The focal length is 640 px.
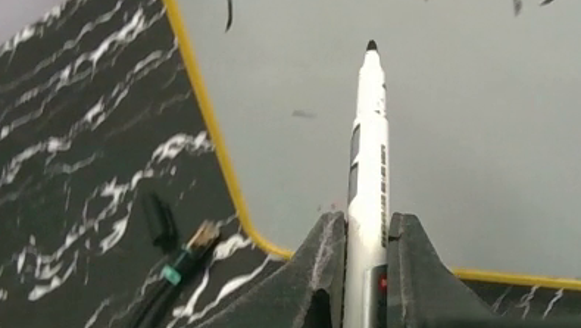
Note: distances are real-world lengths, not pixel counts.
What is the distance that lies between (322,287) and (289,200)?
10.37 inches

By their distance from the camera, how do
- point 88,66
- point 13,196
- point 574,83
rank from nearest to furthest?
point 574,83 < point 13,196 < point 88,66

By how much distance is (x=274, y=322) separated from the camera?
84 millimetres

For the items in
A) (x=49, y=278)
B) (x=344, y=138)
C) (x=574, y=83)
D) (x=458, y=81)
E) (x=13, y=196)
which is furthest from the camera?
(x=13, y=196)

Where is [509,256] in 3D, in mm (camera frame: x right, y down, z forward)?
(115, 49, 322)

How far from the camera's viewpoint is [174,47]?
565 millimetres

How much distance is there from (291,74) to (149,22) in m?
0.33

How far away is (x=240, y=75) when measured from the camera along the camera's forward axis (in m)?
0.32

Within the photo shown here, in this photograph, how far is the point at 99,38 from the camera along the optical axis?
605 mm

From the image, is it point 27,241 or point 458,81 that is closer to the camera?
point 458,81

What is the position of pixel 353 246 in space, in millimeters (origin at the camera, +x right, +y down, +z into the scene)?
(13, 17, 132)

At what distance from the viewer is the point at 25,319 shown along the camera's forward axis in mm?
451

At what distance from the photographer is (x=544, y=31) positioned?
0.24 m

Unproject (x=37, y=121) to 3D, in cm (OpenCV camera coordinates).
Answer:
(-20.3, -3.5, 56.5)

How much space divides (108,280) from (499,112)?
0.953 ft

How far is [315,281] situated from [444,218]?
0.24m

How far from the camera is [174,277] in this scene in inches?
16.50

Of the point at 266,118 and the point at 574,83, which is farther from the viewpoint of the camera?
the point at 266,118

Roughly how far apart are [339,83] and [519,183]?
0.10 m

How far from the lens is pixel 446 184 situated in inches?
12.14

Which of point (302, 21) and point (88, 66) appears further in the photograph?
point (88, 66)

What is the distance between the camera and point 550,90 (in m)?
0.26

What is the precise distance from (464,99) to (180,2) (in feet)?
0.45
